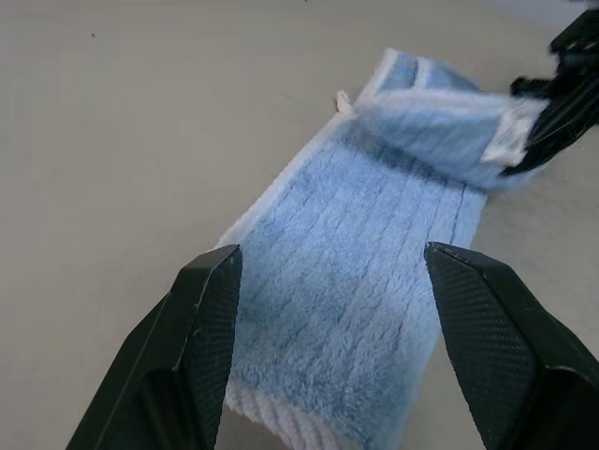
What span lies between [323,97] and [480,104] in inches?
4.35

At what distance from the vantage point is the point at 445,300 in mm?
94

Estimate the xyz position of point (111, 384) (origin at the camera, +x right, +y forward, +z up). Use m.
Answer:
(-0.030, 0.059, -0.026)

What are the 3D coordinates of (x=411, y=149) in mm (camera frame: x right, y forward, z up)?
(59, 194, 40)

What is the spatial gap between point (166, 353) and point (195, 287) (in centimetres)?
1.5

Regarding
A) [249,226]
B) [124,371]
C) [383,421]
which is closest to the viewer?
[124,371]

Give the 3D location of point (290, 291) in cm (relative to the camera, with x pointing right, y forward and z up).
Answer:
(-0.3, 14.2, -2.5)

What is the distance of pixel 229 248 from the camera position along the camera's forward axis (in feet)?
0.32

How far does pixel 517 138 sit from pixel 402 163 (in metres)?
0.06

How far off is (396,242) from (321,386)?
83 millimetres

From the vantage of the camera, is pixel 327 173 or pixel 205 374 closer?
pixel 205 374

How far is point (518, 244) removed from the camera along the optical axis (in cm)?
19.3

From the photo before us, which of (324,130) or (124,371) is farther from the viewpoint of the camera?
(324,130)

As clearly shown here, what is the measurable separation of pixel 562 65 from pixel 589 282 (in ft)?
0.39

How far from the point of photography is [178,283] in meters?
0.07

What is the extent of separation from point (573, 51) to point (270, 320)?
0.21m

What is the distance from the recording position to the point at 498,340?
68 millimetres

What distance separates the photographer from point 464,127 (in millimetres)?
182

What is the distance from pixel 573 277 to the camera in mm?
186

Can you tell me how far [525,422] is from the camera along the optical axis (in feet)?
0.20

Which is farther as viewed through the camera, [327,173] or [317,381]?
[327,173]

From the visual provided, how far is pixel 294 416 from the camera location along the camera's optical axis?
10.9 cm

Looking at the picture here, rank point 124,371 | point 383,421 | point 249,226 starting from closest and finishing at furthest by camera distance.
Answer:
point 124,371 → point 383,421 → point 249,226
